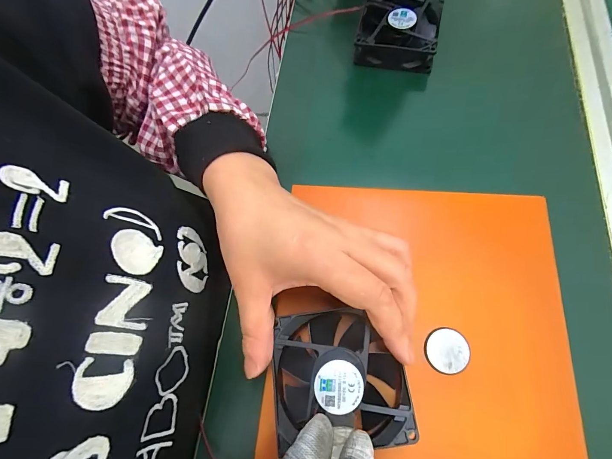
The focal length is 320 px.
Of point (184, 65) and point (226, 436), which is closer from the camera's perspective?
point (226, 436)

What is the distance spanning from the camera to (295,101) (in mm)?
614

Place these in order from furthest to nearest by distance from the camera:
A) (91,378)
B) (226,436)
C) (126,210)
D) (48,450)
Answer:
(226,436)
(126,210)
(91,378)
(48,450)

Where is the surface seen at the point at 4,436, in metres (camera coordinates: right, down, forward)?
(-0.119, 0.083, 0.137)

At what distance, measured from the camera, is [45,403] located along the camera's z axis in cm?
14.8

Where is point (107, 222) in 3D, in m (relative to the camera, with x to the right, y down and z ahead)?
(-0.105, -0.003, 0.181)

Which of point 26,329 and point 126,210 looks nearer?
point 26,329

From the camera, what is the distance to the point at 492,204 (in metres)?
0.238

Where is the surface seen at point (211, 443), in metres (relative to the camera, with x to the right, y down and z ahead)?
(-0.063, 0.146, 0.220)

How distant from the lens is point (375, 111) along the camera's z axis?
55.6 centimetres

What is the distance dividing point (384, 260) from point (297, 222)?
0.184 ft

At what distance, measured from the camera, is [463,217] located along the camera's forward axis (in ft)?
0.784

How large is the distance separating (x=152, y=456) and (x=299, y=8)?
0.483 m

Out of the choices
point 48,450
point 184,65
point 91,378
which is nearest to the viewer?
point 48,450

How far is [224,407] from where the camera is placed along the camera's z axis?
0.765 ft

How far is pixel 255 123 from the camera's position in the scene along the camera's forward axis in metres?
0.277

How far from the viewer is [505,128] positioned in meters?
0.519

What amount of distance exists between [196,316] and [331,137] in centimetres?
51.2

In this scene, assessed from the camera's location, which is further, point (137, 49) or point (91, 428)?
point (137, 49)

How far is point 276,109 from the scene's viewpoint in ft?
2.113

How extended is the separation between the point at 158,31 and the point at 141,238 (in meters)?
0.200

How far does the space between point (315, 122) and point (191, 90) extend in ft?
1.343
